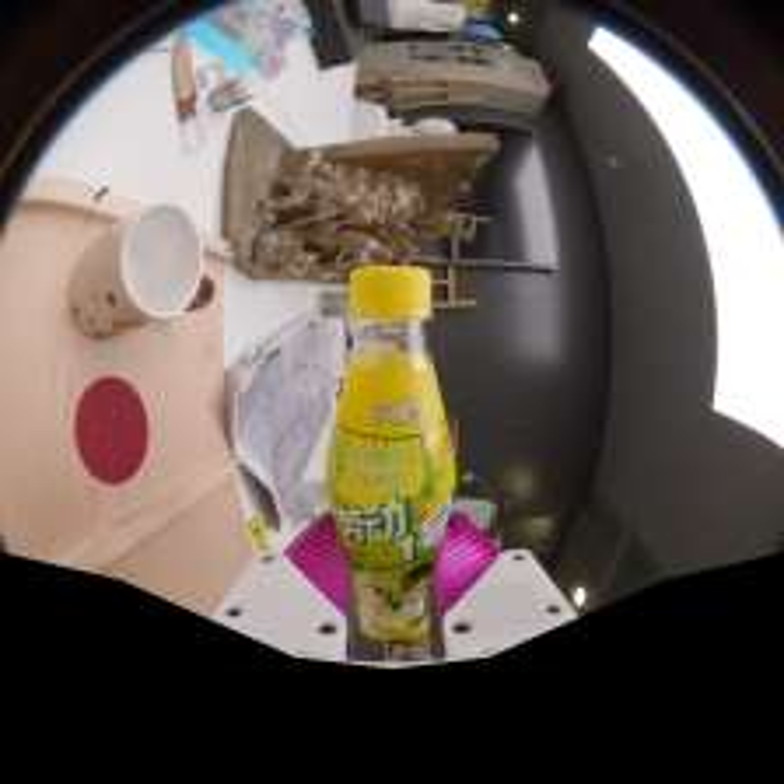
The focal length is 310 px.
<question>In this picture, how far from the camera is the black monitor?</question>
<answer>1.994 meters</answer>
